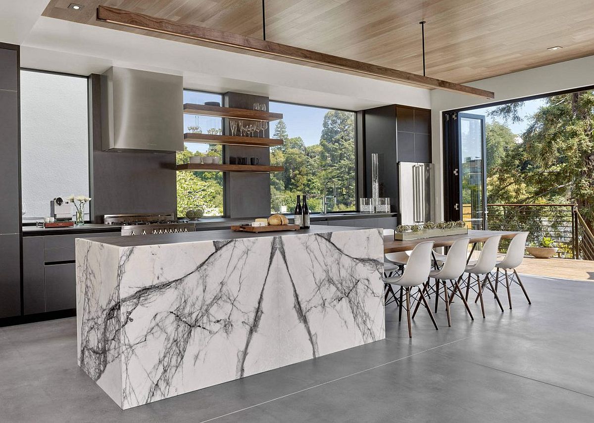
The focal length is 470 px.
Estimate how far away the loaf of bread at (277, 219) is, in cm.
362.1
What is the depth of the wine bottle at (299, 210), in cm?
381.6
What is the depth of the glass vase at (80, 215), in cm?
516.0
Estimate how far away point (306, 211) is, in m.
3.81
